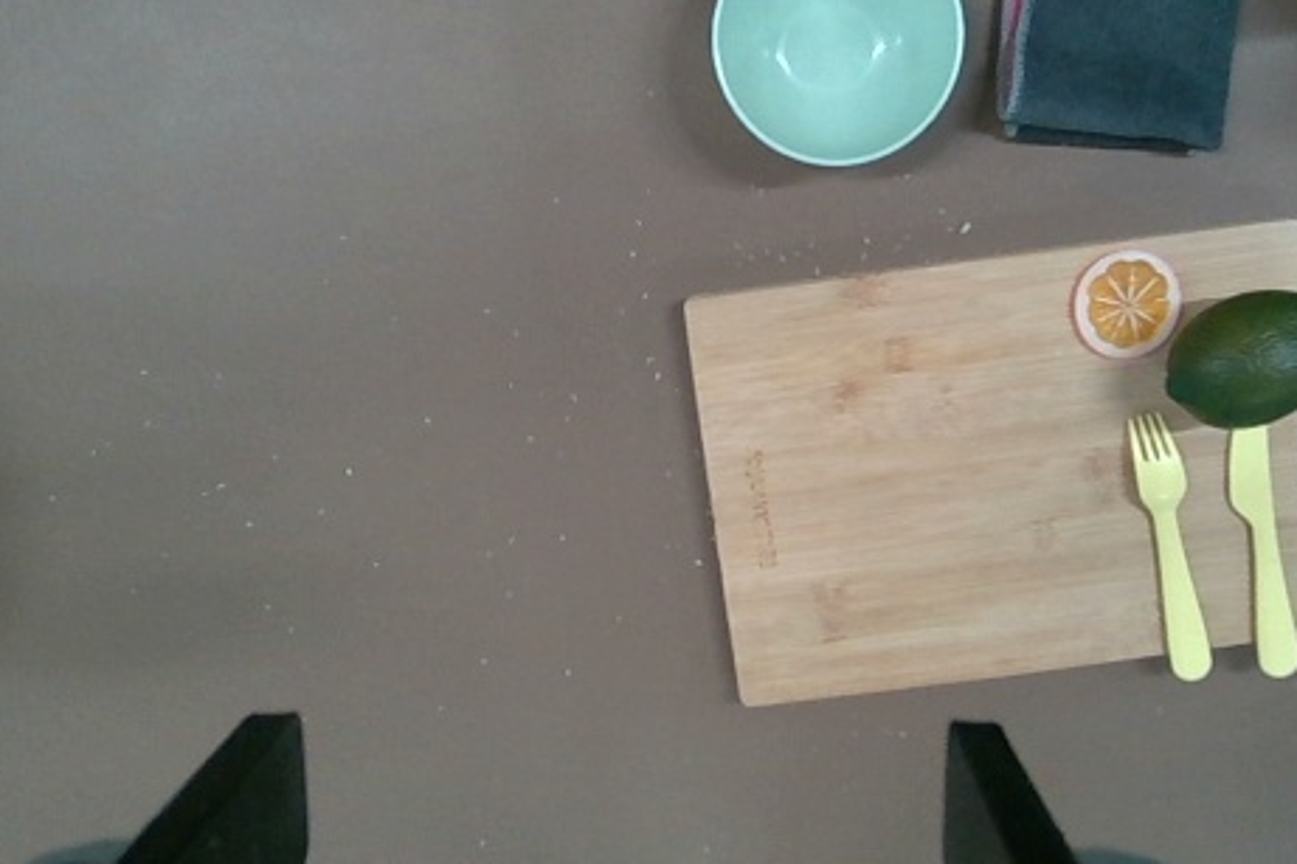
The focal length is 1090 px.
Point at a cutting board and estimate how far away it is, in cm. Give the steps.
Position in the image: (929, 516)
Opposite edges: (990, 260), (1044, 667)
Size in the image = √((1044 - 990)² + (667 - 260)²) = 411 px
Physical size ≈ 23.4 cm
Distance = focal length · physical size / size in the image = 1090 · 23.4 / 411 = 62.1 cm
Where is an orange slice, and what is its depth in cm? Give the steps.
Position in the image: (1129, 296)
Opposite edges: (1073, 305), (1180, 305)
Size in the image = 1180 - 1073 = 107 px
Physical size ≈ 5.7 cm
Distance = focal length · physical size / size in the image = 1090 · 5.7 / 107 = 58.1 cm
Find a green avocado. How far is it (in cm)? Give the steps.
Position in the image: (1253, 358)
Opposite edges: (1254, 294), (1254, 426)
Size in the image = 426 - 294 = 132 px
Physical size ≈ 6.5 cm
Distance = focal length · physical size / size in the image = 1090 · 6.5 / 132 = 53.7 cm
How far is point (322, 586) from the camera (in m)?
0.626
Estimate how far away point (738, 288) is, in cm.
59.1
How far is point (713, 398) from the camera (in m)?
0.589
